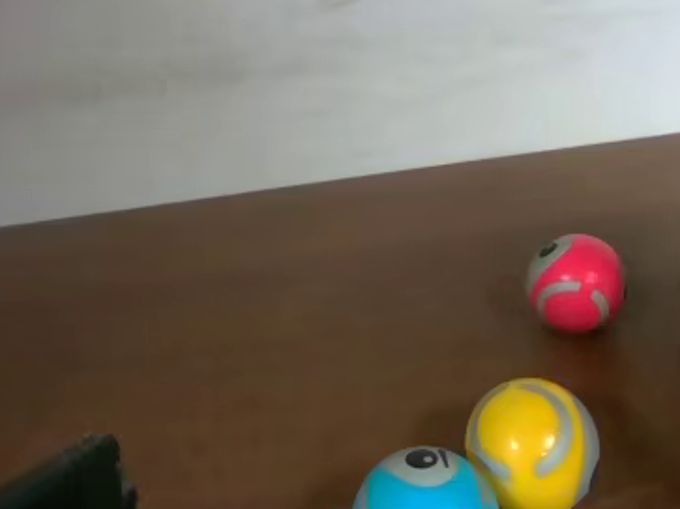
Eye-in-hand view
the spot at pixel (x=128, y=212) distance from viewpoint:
26.1 inches.
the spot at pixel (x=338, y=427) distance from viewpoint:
13.4 inches.
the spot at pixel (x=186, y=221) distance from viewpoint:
24.2 inches.
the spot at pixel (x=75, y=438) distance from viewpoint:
15.0 inches.
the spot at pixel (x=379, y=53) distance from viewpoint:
22.4 inches.
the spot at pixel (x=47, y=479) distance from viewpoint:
3.3 inches.
